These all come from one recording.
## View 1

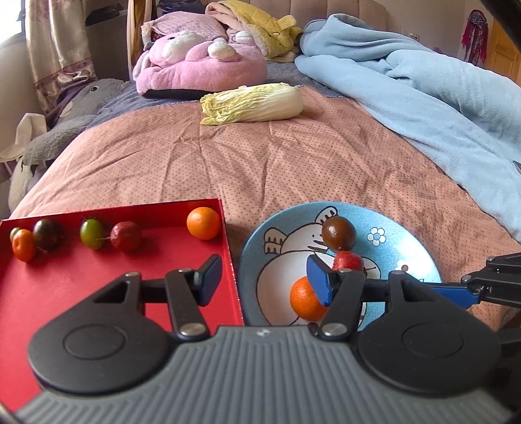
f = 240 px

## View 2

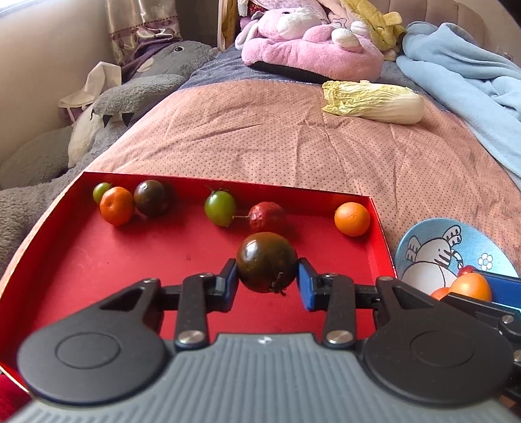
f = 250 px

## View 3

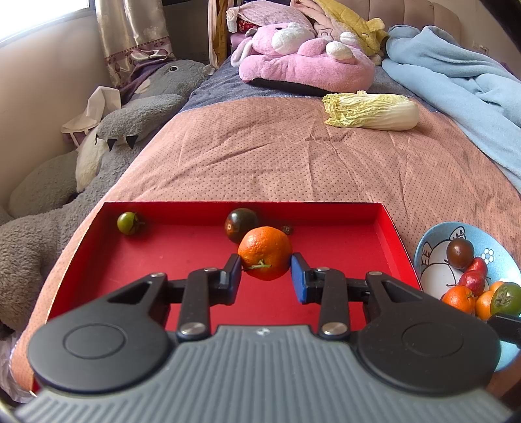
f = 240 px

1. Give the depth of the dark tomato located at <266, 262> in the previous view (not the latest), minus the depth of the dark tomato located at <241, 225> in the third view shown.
-9.5 centimeters
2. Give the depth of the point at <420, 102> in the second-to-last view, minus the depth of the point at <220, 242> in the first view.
14.2 centimeters
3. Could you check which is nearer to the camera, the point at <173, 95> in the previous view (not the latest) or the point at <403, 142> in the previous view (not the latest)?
the point at <403, 142> in the previous view (not the latest)
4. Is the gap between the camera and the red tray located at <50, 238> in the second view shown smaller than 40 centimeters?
yes
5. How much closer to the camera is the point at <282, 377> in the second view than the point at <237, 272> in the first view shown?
14.9 centimeters
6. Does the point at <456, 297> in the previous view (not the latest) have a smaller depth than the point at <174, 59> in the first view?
yes
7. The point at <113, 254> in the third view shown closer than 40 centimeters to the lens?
yes
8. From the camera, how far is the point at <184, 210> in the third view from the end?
25.4 centimeters
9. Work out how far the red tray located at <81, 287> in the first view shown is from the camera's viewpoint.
18.1 centimeters
